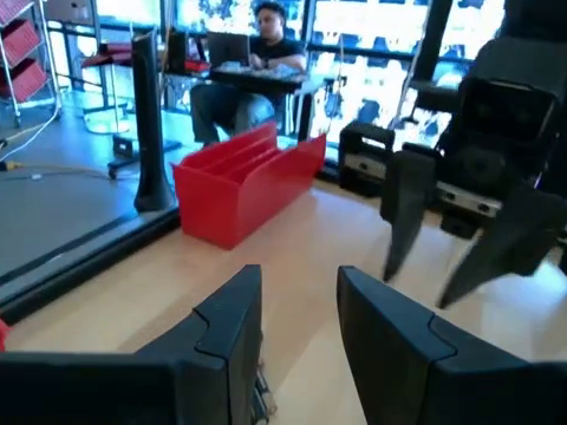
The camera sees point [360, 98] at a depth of 127 inches.
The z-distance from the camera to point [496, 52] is 9 inches.
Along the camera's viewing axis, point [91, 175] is 106 inches out.
